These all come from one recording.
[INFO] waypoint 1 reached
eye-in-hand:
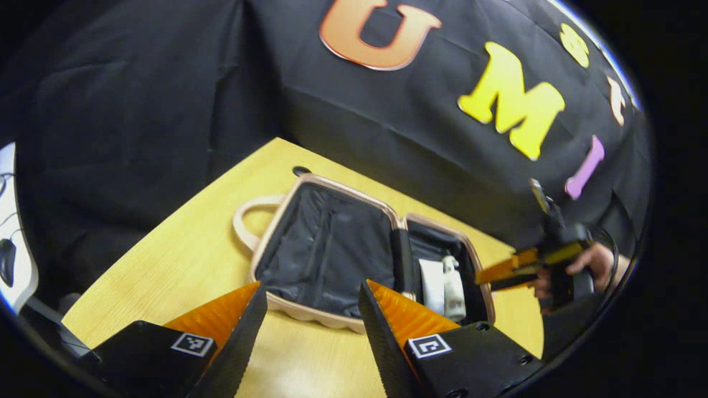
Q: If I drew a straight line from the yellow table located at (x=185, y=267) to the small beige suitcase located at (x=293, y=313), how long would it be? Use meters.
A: It's about 0.150 m.
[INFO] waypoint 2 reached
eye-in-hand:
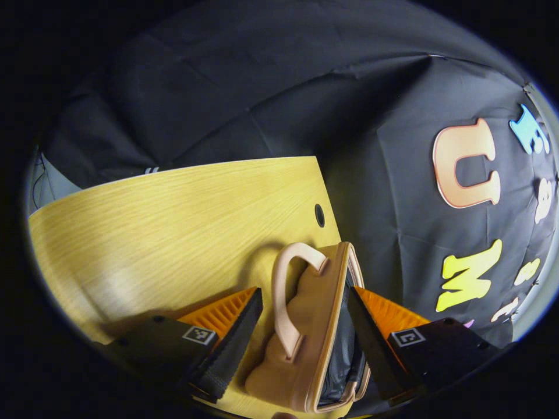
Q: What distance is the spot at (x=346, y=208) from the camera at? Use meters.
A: I'd say 0.457 m.
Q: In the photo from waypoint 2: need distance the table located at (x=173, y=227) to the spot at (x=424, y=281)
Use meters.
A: I get 0.662 m.
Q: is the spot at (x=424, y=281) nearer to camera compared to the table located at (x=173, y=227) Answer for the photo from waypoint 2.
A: no
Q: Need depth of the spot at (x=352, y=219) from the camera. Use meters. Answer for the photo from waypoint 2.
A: It's roughly 0.461 m from the lens.
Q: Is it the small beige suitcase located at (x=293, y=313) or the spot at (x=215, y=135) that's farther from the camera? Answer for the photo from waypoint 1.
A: the spot at (x=215, y=135)
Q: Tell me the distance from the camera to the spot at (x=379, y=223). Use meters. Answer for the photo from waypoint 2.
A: It's about 0.434 m away.
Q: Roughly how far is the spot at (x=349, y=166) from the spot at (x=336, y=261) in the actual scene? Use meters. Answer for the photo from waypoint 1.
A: They're about 0.392 m apart.
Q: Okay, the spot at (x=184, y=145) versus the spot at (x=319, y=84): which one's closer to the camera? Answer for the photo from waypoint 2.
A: The spot at (x=319, y=84) is in front.
